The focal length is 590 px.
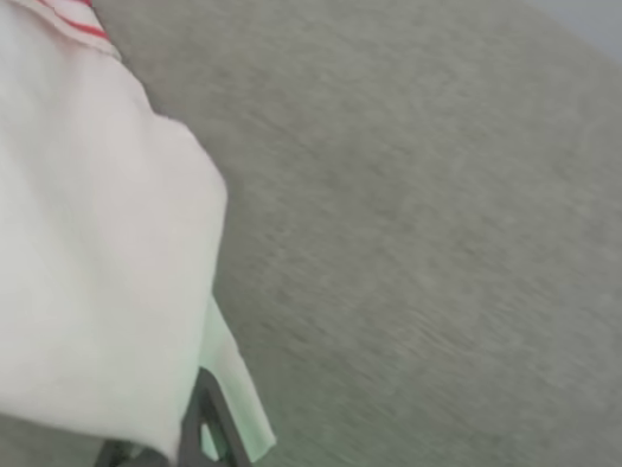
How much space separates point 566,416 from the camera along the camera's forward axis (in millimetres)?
211

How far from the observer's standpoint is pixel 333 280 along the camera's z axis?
190 mm

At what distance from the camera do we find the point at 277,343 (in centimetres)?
17.5

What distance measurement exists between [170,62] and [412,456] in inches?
5.75

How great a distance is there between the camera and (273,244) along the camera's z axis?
0.610 ft

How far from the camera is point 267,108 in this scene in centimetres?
20.5

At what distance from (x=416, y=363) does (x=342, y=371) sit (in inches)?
1.01

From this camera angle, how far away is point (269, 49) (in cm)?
21.5

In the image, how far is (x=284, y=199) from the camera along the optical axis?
0.194 meters

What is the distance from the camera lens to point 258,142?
0.198 meters

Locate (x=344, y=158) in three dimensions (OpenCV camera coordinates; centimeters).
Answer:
(1.0, -2.5, 21.0)

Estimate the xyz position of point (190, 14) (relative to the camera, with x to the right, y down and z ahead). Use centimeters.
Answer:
(-4.2, -7.6, 20.7)

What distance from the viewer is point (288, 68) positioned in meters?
0.216

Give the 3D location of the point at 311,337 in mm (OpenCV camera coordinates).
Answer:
(0, 31, 180)
